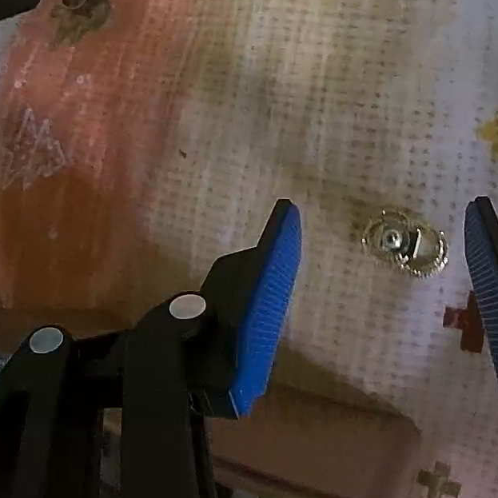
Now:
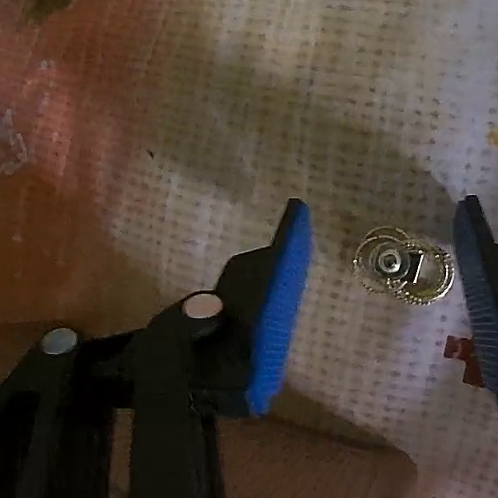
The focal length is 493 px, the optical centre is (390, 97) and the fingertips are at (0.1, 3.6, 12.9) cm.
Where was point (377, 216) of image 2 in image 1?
[382, 200]
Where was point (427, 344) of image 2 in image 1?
[427, 314]
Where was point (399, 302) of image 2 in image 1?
[401, 276]
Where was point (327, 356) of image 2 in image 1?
[339, 327]
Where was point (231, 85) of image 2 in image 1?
[255, 93]
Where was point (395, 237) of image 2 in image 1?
[397, 218]
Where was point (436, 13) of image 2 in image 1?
[430, 29]
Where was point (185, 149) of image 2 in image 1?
[214, 149]
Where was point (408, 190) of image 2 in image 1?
[408, 178]
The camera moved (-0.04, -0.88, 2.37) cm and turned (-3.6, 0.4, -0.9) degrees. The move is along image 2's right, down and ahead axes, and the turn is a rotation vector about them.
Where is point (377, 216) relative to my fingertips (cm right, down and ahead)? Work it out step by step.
In image 1: (382, 200)
Lens distortion: small
With the camera's turn undone = (382, 200) rotated by (3.6, -0.4, 0.9) degrees = (377, 168)
Parallax in y = 168 - 216 = -48 px
Pixels from centre = 168 - 97 = 71 px
Depth = (focal length · move down - pixels from centre · move ahead) / parallax = (493 · (-0.88) - 71 · 2.37) / (-48) = (-433.84 - 168.27) / (-48) = -602.11 / (-48) = 12.5 cm
Right of the camera = (x - centre x) · depth / focal length = (377 - 390) · 12.5 / 493 = -0.3 cm
Down from the camera = (y - centre y) · depth / focal length = (216 - 97) · 12.5 / 493 = 3.0 cm
From the fingertips = (right, down, depth) - fingertips = (-0.3, 3.0, 12.5) - (0.1, 3.6, 12.9) = (-0.4, -0.6, -0.4) cm
Between the fingers? yes
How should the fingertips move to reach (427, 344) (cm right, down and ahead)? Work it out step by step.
In image 1: (427, 314)
Lens distortion: too large to triangulate
Depth ≈ 11.9 cm
Right of the camera ≈ 1.0 cm
Down from the camera ≈ 6.6 cm
From the fingertips = (right, down, depth) - fingertips = (1.0, 6.6, 11.9) - (0.1, 3.6, 12.9) = (0.9, 3.0, -1.0) cm
Between the fingers? no
